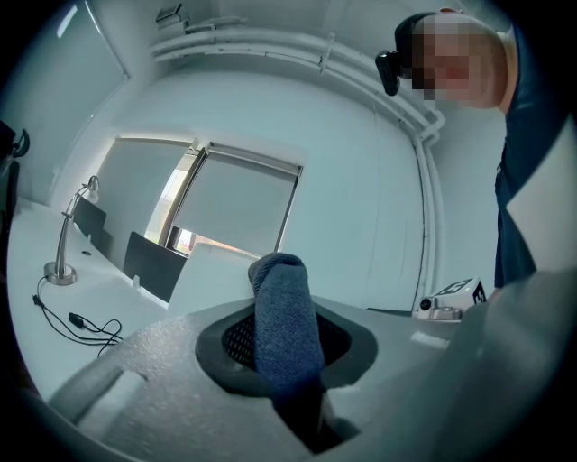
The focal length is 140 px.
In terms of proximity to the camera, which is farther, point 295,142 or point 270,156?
point 270,156

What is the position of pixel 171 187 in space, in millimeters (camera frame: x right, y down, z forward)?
(-853, -317, 799)

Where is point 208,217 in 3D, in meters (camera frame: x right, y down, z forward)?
(-0.511, -0.080, 0.807)

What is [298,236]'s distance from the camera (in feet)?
2.26

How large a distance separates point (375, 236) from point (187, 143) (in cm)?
151.8

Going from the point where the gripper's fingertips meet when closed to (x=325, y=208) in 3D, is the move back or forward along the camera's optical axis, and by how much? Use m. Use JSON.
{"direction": "forward", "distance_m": 0.624}

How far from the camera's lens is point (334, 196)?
29.72 inches

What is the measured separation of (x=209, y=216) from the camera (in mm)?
809

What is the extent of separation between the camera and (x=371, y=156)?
2.826 ft

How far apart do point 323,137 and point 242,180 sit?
2.092 ft

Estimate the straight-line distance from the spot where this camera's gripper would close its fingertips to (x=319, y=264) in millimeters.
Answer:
611

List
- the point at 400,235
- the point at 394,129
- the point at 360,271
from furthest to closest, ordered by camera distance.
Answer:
1. the point at 394,129
2. the point at 400,235
3. the point at 360,271

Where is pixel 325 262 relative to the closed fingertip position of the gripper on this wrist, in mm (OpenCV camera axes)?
(189, 115, 581)

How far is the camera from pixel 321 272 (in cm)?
68.1

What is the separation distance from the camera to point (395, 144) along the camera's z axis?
0.95 metres

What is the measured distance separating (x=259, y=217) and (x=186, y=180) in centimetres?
62.6

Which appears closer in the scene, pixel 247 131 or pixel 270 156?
pixel 247 131

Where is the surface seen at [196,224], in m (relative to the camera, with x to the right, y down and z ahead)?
(-0.591, -0.039, 0.791)

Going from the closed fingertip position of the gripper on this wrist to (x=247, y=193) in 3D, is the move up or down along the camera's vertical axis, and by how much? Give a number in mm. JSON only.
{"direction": "up", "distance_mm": 296}

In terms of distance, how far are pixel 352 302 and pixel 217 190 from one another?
3.595 ft

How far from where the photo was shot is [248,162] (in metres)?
0.90

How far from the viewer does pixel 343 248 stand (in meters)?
0.72

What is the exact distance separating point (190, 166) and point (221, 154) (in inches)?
10.37

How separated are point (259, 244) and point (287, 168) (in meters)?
0.56

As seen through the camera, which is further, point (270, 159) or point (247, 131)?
point (270, 159)

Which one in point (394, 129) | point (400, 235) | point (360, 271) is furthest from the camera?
point (394, 129)

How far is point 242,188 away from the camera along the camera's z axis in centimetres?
86.5
